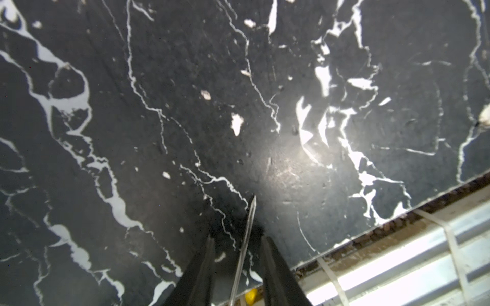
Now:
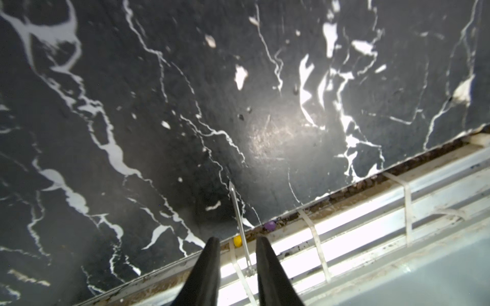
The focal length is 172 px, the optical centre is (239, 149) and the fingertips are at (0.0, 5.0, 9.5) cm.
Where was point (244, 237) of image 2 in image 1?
[257, 294]
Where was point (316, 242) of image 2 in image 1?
[343, 301]
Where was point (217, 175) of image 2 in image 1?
[220, 224]
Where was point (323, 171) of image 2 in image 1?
[338, 214]
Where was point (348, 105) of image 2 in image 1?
[355, 141]
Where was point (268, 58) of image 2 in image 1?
[263, 104]
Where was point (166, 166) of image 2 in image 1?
[167, 216]
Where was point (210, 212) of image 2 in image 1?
[215, 265]
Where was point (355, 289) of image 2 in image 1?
out of view
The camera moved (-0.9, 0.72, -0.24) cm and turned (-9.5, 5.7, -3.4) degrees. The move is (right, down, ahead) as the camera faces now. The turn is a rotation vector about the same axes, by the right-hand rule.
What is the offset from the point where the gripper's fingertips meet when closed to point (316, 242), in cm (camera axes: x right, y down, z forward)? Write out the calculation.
Match in image 1: (343, 301)
Lens distortion: small, but non-square pixels can throw off triangulation
Depth by eye ~ 12.9 cm
Right of the camera ~ 5.8 cm
Down from the camera ~ 6.6 cm
Offset = (right, down, depth) - fingertips = (5.8, 6.6, 12.9) - (0.0, 5.0, 9.5) = (5.8, 1.6, 3.4) cm
If I closed now, would that point be between the fingertips? no
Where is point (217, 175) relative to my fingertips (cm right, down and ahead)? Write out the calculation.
Match in image 1: (220, 224)
Lens distortion: small
Without the rotation = (220, 224) rotated by (9.5, -5.7, 3.4) degrees = (200, 191)
Shift in x = 200 - 217 = -17 px
Pixels from centre = 200 - 239 = -39 px
Depth = (focal length * move right - pixels from centre * move ahead) / shift = (172 * (-0.9) - (-39) * (-0.24)) / (-17) = (-154.8 - 9.36) / (-17) = -164.16 / (-17) = 9.7 cm
Right of the camera = (x - centre x) * depth / focal length = (217 - 239) * 9.7 / 172 = -1.2 cm
Down from the camera = (y - centre y) * depth / focal length = (175 - 149) * 9.7 / 172 = 1.5 cm
Offset = (right, down, depth) - fingertips = (-1.2, 1.5, 9.7) - (0.0, 5.0, 9.5) = (-1.2, -3.5, 0.2) cm
If I closed now, would that point be between the fingertips? no
